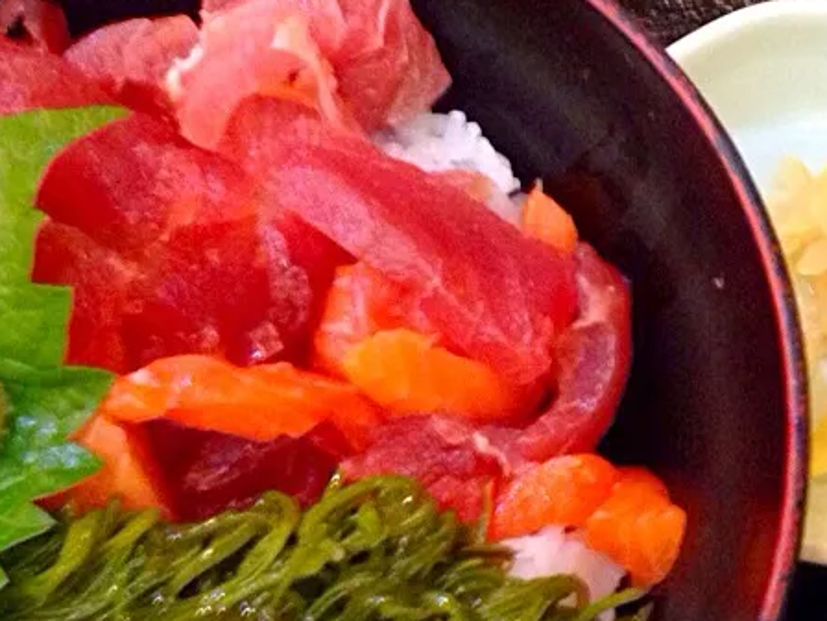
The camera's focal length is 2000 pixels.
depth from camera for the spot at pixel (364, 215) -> 27.7cm
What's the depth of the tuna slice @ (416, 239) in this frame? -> 27.8cm
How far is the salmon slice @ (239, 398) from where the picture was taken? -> 26.5cm
